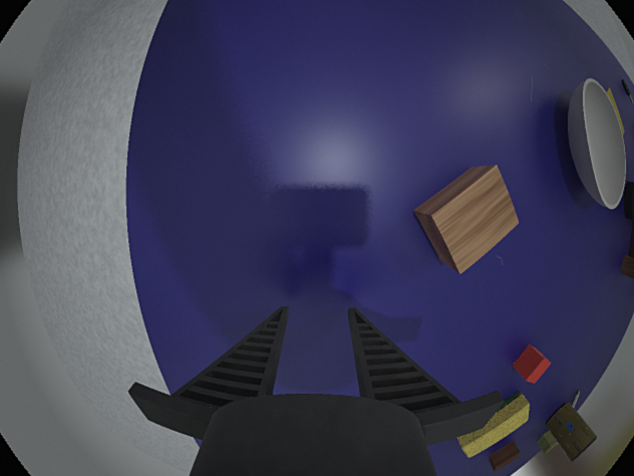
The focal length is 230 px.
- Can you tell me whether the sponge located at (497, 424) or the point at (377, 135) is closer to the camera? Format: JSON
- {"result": "point at (377, 135)"}
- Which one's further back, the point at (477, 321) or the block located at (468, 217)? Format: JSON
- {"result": "point at (477, 321)"}
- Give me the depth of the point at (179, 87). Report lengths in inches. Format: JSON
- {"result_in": 4.3}
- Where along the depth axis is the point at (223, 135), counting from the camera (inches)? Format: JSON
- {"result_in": 4.5}
